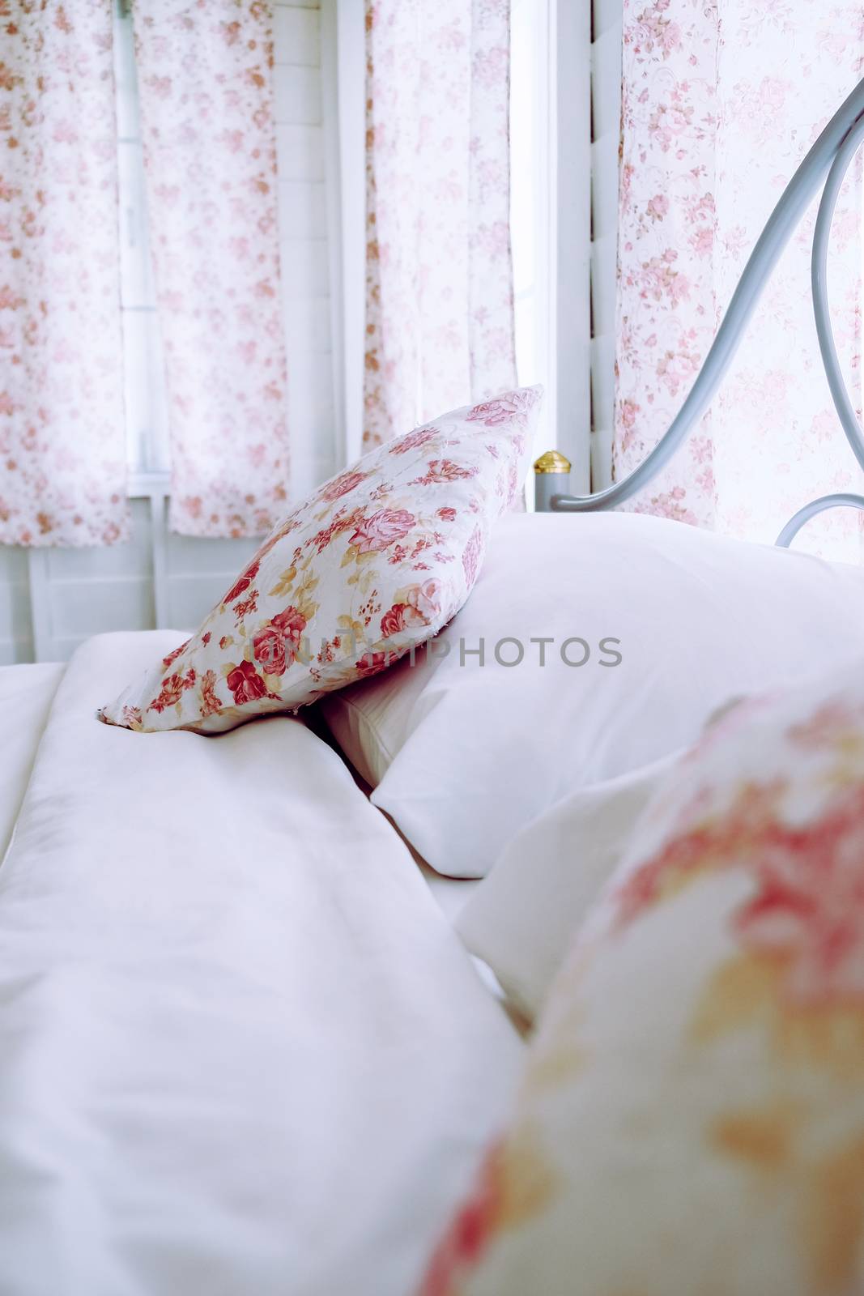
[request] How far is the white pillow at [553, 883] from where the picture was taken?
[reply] The white pillow at [553, 883] sits about 88.6 centimetres away.
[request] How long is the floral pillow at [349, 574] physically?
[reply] I'd say 45.0 centimetres.
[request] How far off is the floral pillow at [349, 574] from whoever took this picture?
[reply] Somewhere near 125.4 centimetres.
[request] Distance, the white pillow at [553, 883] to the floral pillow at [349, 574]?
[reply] 44.3 centimetres
